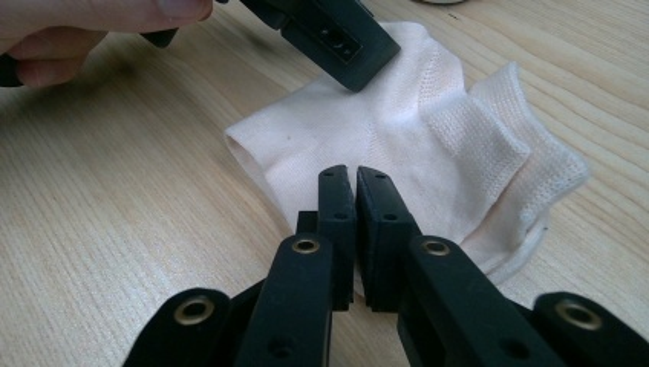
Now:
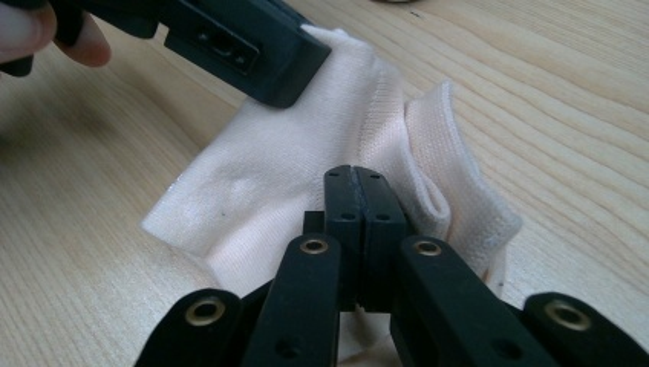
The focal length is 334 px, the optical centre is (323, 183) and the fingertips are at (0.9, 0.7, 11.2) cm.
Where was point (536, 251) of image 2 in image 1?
[568, 234]
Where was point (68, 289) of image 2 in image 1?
[118, 241]
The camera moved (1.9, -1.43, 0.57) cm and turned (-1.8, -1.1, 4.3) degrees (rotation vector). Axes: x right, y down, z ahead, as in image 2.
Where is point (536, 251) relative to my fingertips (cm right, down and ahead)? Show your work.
Same point in image 1: (568, 234)
Lens distortion: small
Without the rotation = (568, 234) rotated by (1.8, 1.1, -4.3) degrees = (580, 205)
Parallax in y = 205 − 251 = -46 px
Pixels from centre = 205 − 183 = 22 px
Depth = (focal length × move down − pixels from centre × move ahead) / parallax = (334 × (-1.43) − 22 × 0.57) / (-46) = (-477.62 − 12.54) / (-46) = -490.16 / (-46) = 10.7 cm
Right of the camera = (x − centre x) × depth / focal length = (536 − 323) × 10.7 / 334 = 6.8 cm
Down from the camera = (y − centre y) × depth / focal length = (251 − 183) × 10.7 / 334 = 2.2 cm
Offset = (right, down, depth) − fingertips = (6.8, 2.2, 10.7) − (0.9, 0.7, 11.2) = (5.9, 1.5, -0.5) cm
If I closed now, would that point be between the fingertips? no
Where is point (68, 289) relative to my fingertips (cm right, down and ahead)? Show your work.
Same point in image 1: (118, 241)
Lens distortion: small
Without the rotation = (118, 241) rotated by (1.8, 1.1, -4.3) degrees = (132, 244)
Parallax in x = 132 − 68 = 64 px
Pixels from centre = 132 − 323 = -191 px
Depth = (focal length × move right − pixels from centre × move ahead) / parallax = (334 × 1.9 − (-191) × 0.57) / 64 = (634.6 − (-108.87)) / 64 = 743.47 / 64 = 11.6 cm
Right of the camera ≈ -9.0 cm
Down from the camera ≈ 3.8 cm
Offset = (right, down, depth) − fingertips = (-9.0, 3.8, 11.6) − (0.9, 0.7, 11.2) = (-9.9, 3.1, 0.4) cm
If I closed now, would that point be between the fingertips? no
